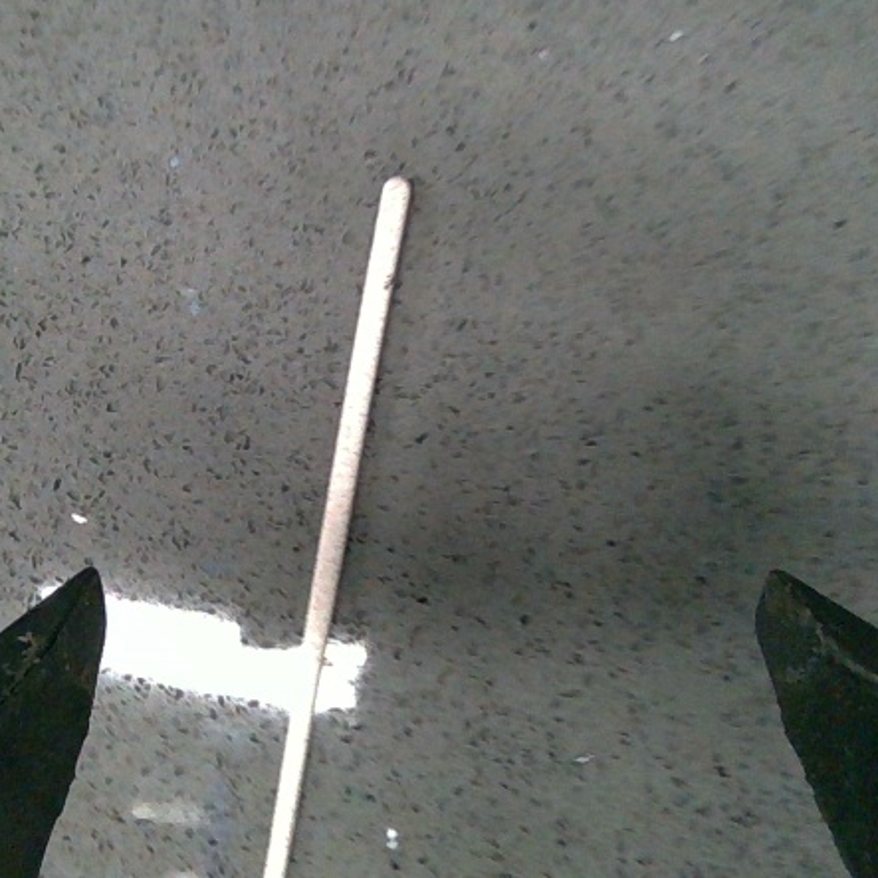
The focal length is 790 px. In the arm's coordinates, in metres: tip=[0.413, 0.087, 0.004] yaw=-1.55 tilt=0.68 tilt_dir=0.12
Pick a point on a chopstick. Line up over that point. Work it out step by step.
Chopstick: pixel (347, 486)
Spot straight below the gripper: (410, 562)
Gap right in the image ≈ -0.017 m
Gap up in the image ≈ 0.018 m
Image right, in the arm's axes = (cos(yaw), sin(yaw)) = (cos(-1.55), sin(-1.55)) = (0.021, -1.000)
Image up, in the arm's axes = (-sin(yaw), cos(yaw)) = (1.000, 0.021)
Move = gap right × image right + gap up × image up = -0.017 × (0.021, -1.000) + 0.018 × (1.000, 0.021) = (0.018, 0.017) m
Goal = tip + move = (0.413, 0.087) + (0.018, 0.017) = (0.431, 0.104) m
Distance to move = √(0.018² + 0.017²) = 0.025 m
Lined up to begin with (within 0.02 m)? 0.025 ≥ 0.02, so no
